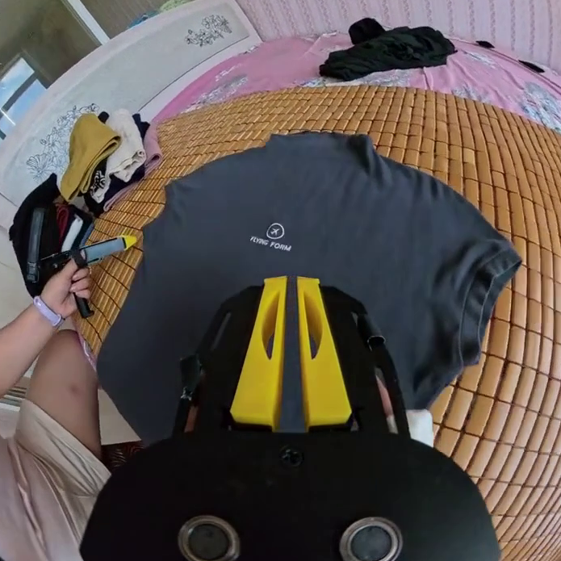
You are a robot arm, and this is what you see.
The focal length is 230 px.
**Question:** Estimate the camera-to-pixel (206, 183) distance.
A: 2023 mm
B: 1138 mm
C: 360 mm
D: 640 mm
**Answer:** C

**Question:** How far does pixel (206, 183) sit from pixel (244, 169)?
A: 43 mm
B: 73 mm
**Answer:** B

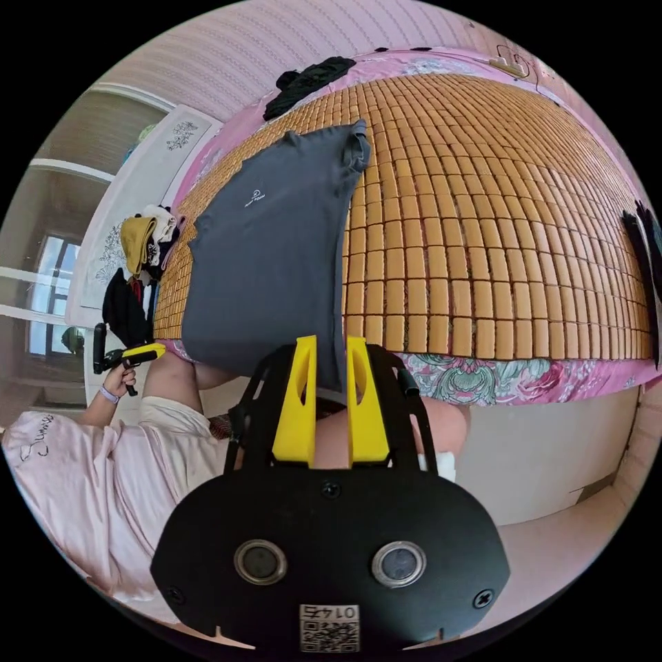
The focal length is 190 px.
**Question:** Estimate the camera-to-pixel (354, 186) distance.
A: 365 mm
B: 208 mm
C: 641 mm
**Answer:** B

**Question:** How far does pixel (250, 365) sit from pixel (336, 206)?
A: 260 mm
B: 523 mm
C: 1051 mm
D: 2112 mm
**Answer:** A

